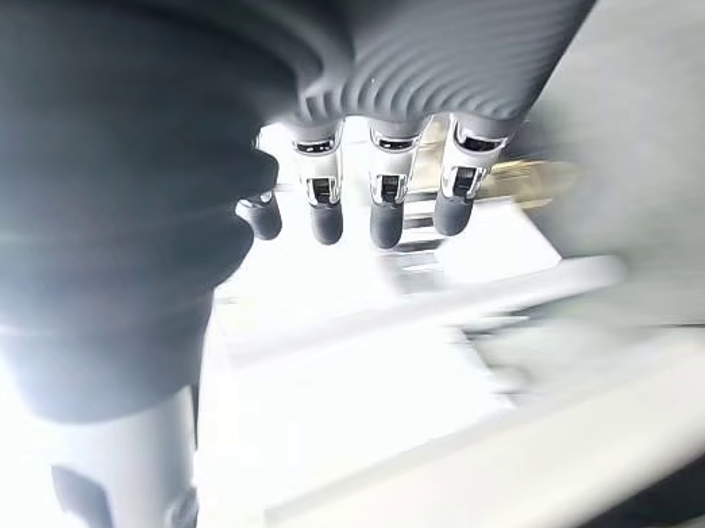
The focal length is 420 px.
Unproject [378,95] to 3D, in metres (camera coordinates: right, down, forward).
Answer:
(0.005, -0.030, 0.079)

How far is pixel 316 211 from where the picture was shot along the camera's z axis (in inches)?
7.27

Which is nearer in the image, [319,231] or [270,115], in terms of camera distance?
[270,115]

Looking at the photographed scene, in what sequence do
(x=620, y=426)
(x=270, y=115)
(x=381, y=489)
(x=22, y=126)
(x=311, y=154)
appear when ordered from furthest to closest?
(x=620, y=426), (x=381, y=489), (x=311, y=154), (x=270, y=115), (x=22, y=126)

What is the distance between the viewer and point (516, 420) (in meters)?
0.478

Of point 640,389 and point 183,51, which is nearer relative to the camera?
point 183,51

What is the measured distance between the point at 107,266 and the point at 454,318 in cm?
62.1

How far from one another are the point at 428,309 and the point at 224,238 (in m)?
0.580

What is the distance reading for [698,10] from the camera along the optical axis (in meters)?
0.616

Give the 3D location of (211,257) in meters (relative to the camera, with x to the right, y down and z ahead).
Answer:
(-0.021, -0.001, 0.064)

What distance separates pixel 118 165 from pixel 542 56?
0.254 ft

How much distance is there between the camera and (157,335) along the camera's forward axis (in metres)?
0.066

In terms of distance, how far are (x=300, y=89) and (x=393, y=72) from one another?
17mm

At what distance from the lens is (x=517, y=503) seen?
0.414m

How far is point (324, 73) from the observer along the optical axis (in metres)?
0.072

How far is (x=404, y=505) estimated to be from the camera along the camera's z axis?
1.265 ft

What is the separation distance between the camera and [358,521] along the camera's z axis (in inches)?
14.43

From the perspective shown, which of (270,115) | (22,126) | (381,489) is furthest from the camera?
(381,489)

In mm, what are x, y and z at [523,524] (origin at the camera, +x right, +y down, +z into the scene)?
(165, 253, 400)

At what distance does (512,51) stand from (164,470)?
10.2 cm

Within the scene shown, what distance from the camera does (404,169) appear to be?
0.493 ft

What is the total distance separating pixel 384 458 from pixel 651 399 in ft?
1.248

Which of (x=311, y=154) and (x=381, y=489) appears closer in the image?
(x=311, y=154)
